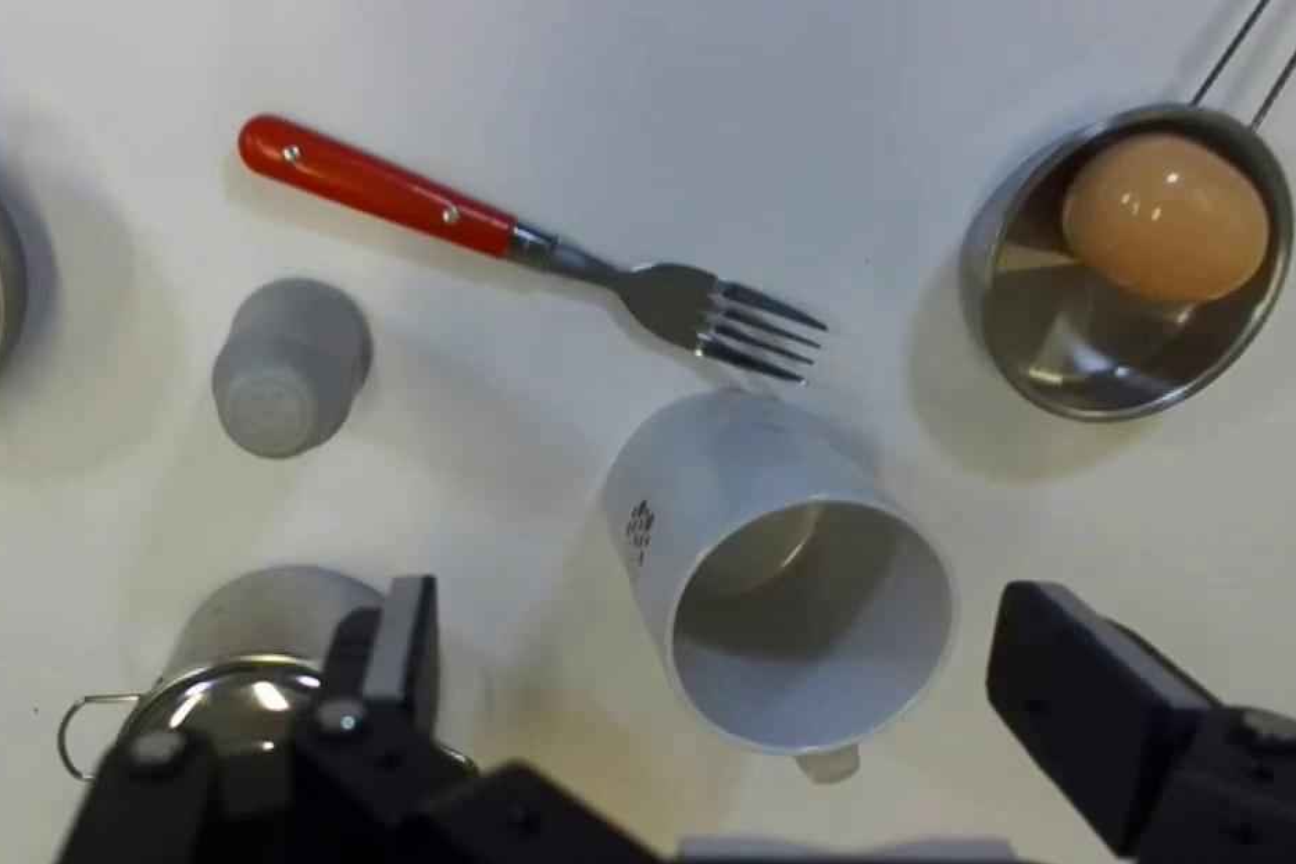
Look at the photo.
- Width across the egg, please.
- 5.9 centimeters.
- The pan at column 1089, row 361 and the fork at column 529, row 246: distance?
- 18.8 centimeters.
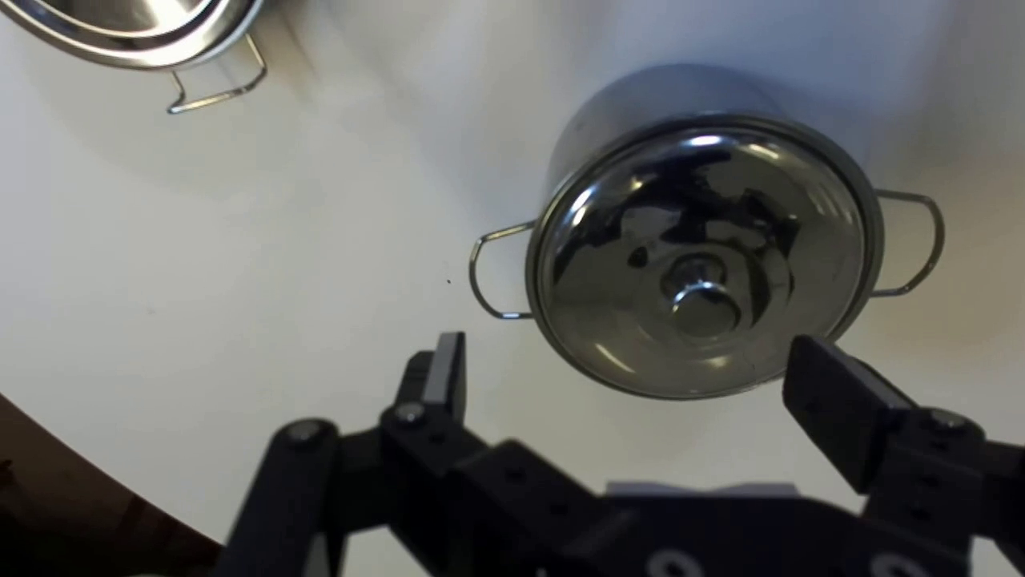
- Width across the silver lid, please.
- 9.3 centimeters.
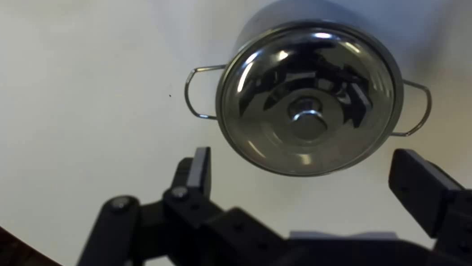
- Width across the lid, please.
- 9.2 centimeters.
